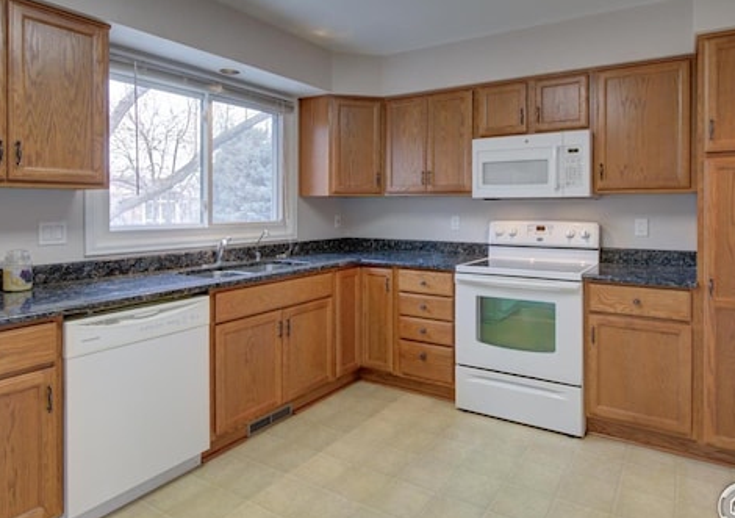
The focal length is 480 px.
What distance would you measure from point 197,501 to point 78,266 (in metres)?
1.25

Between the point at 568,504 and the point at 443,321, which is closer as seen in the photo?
the point at 568,504

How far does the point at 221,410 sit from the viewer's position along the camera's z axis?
253cm

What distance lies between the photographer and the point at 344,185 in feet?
11.7

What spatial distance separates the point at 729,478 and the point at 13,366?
2983 mm

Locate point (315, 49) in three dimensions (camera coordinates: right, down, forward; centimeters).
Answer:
(-35, -146, 327)

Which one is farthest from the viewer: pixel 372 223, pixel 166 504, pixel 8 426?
pixel 372 223

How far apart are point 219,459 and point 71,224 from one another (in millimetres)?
1368

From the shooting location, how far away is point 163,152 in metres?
2.89

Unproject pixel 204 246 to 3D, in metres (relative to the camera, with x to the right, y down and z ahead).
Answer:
(-1.00, -0.09, 3.06)

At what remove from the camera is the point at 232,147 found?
10.8 feet

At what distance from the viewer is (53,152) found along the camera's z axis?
210 centimetres

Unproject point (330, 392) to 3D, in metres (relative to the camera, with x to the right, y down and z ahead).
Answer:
(-0.23, 0.88, 3.30)

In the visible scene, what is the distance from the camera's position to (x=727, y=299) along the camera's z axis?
2.13m

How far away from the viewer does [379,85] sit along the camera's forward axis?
3525mm

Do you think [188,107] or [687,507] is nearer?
[687,507]

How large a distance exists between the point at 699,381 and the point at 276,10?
9.81 feet

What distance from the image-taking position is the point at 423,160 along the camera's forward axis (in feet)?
11.2

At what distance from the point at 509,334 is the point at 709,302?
1034 millimetres

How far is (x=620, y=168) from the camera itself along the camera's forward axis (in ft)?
8.64

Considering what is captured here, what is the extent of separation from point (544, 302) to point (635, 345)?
19.6 inches

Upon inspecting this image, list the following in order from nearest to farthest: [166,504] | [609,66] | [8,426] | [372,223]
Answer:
[8,426] → [166,504] → [609,66] → [372,223]

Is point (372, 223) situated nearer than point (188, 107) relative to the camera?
No
